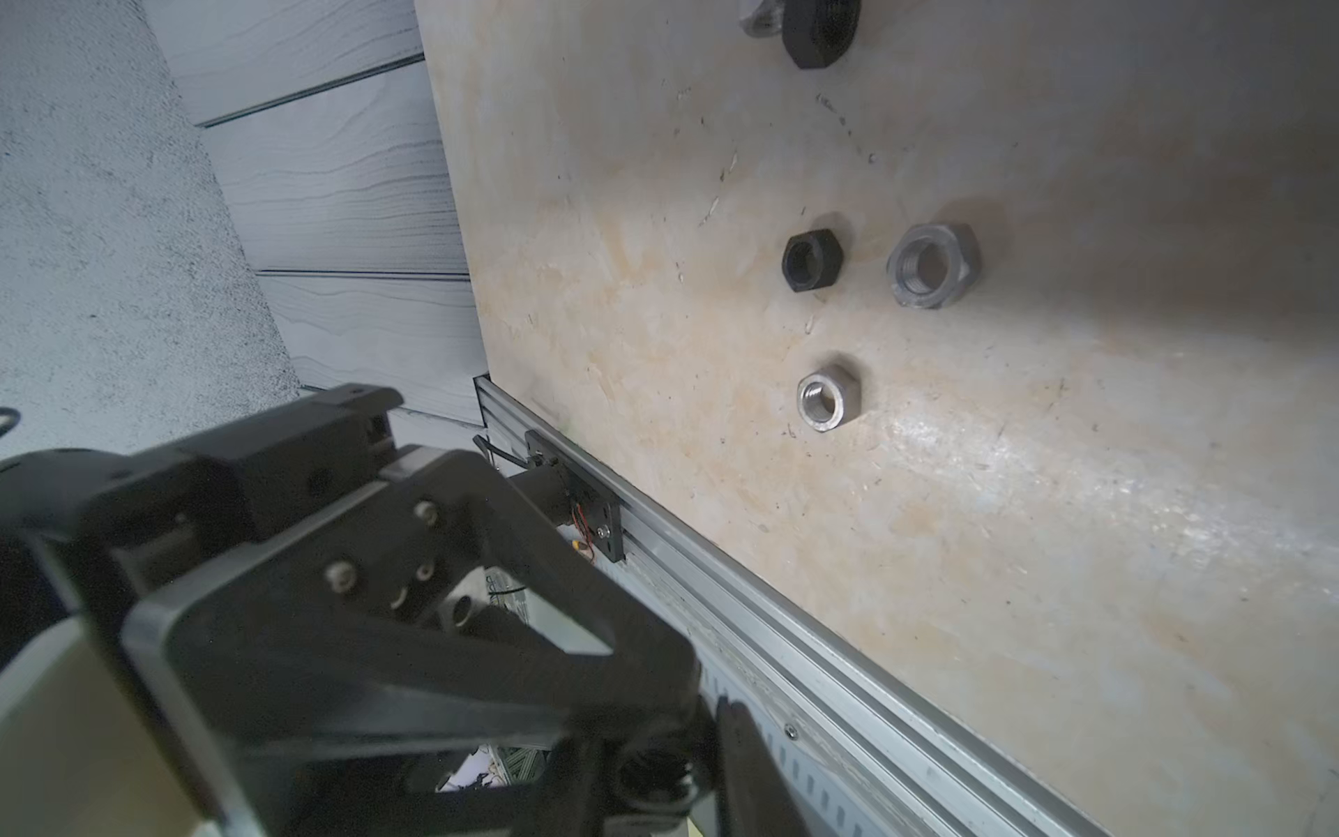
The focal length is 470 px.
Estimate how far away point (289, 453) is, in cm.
9.9
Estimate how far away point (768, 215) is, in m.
0.21
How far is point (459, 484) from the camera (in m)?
0.11
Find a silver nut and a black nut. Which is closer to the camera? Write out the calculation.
Silver nut: pixel (936, 254), depth ≈ 15.2 cm
Black nut: pixel (811, 263), depth ≈ 19.2 cm
Compare the depths: 15.2 < 19.2
Answer: silver nut
